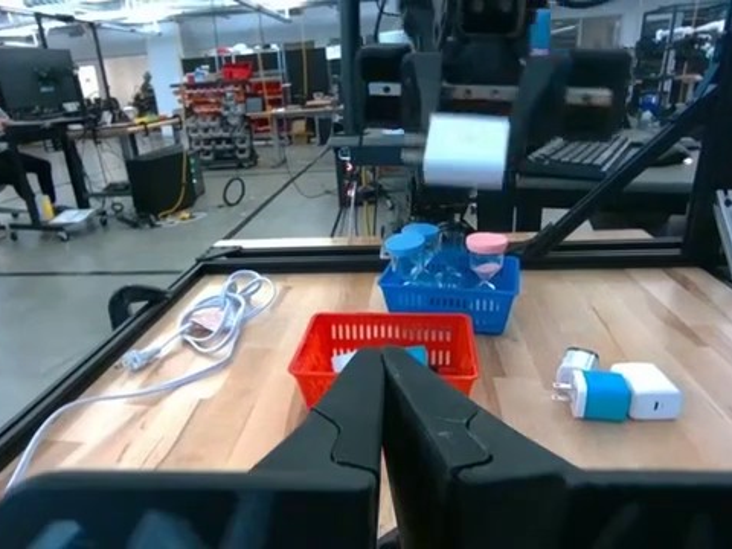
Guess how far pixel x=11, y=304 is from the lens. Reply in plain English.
The camera is 108.0 inches from pixel x=11, y=304.
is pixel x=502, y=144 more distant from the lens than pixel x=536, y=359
No.
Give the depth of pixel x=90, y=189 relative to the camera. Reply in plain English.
173.4 inches or so.
